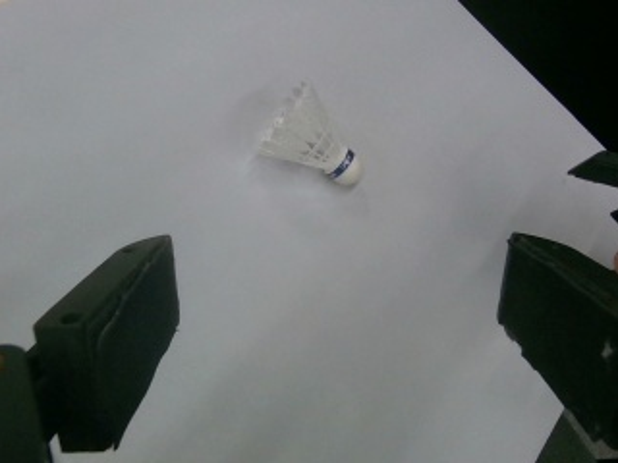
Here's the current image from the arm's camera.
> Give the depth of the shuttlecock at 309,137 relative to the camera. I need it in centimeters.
around 29.0 centimeters
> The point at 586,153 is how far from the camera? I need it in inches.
around 17.2 inches
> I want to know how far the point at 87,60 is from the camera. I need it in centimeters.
around 29.8 centimeters
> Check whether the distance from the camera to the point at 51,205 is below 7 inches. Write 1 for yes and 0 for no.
0
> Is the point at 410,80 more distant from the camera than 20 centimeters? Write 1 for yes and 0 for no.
1
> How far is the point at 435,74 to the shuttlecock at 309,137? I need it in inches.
around 7.5 inches
